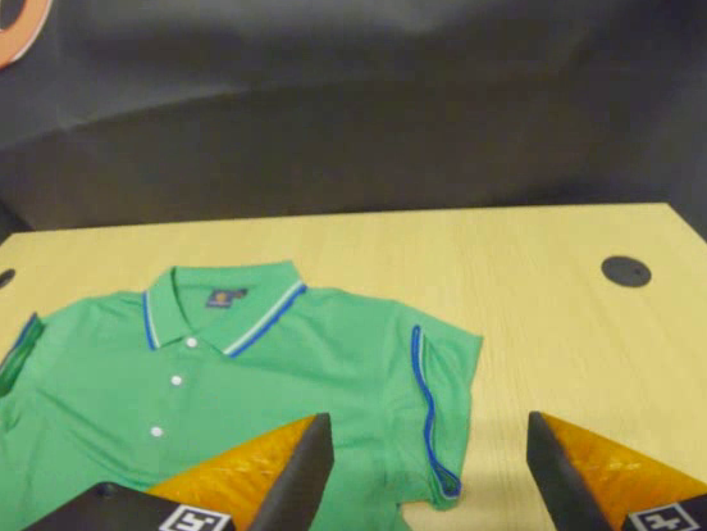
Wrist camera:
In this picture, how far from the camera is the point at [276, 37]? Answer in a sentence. I'd estimate 36.0 cm.
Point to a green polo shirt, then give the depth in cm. [220, 389], 30.1 cm
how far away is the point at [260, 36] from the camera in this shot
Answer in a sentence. Its depth is about 36.1 cm.
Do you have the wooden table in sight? yes
